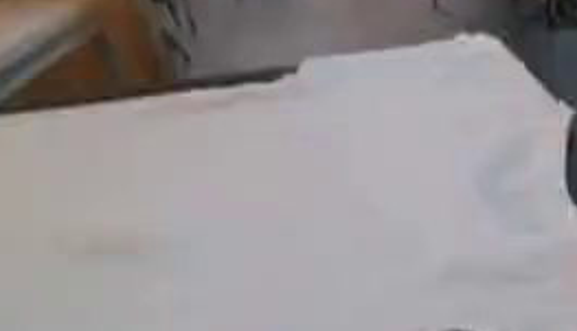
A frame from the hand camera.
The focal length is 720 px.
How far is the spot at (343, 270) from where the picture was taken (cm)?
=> 43
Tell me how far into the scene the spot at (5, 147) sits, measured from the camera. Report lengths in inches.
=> 30
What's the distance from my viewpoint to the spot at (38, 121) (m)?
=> 0.81
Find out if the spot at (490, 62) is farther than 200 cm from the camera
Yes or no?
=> No
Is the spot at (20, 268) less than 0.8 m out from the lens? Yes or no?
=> Yes
